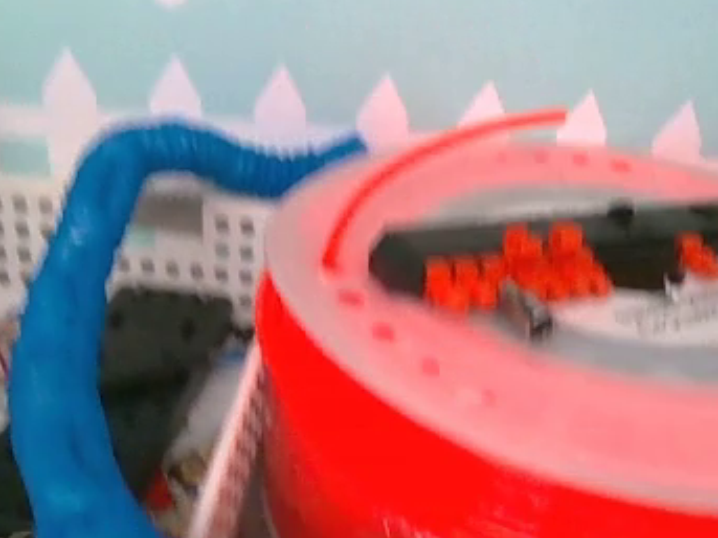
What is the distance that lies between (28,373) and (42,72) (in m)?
0.248

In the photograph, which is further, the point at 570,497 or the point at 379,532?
the point at 379,532

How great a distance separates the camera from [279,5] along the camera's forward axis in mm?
447

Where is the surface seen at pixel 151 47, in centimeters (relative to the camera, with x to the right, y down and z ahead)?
(-11.4, -12.2, 45.8)

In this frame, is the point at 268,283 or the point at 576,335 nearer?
the point at 576,335

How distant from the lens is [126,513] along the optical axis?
8.49 inches

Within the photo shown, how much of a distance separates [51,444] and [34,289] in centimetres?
9.1

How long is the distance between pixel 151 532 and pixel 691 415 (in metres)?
0.165

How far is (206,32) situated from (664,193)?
26.2 centimetres

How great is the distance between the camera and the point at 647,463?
0.227m

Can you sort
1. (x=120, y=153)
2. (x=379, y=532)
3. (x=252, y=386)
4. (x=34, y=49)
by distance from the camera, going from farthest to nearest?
(x=34, y=49)
(x=120, y=153)
(x=252, y=386)
(x=379, y=532)

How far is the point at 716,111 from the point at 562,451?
317mm

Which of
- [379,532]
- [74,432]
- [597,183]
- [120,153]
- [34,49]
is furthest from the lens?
[34,49]

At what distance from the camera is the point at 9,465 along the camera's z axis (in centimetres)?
33.6

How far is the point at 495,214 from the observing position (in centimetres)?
38.2

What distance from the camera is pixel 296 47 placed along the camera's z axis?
458 millimetres

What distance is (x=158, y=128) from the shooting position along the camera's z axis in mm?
401

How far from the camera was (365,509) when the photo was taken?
275 mm

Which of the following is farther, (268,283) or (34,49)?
(34,49)

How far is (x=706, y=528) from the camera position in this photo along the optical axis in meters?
0.220

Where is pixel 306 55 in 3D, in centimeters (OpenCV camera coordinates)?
(-2.9, -11.9, 46.0)

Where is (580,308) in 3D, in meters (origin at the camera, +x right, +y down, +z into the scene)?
(0.085, 0.015, 0.308)

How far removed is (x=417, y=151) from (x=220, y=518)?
191mm
